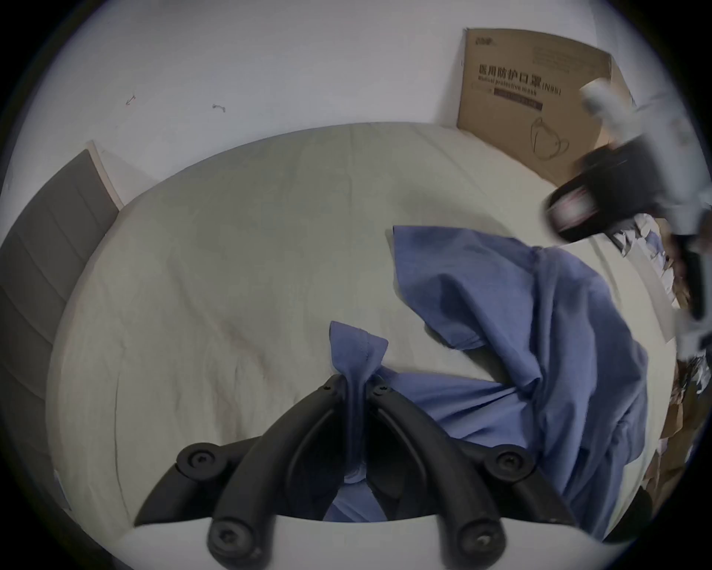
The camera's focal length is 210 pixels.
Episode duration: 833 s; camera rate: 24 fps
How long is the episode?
The episode lasts 833 s.
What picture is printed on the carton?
A line drawing of a face mask
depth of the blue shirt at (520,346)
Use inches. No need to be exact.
~5 inches
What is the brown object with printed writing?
It is a cardboard box.
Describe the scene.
A black two-fingered gripper holds part of a blue garment lying on a pale cloth-covered surface. A cardboard box stands at the back right near a white wall, and a blurry white and black robot arm reaches in from the right.
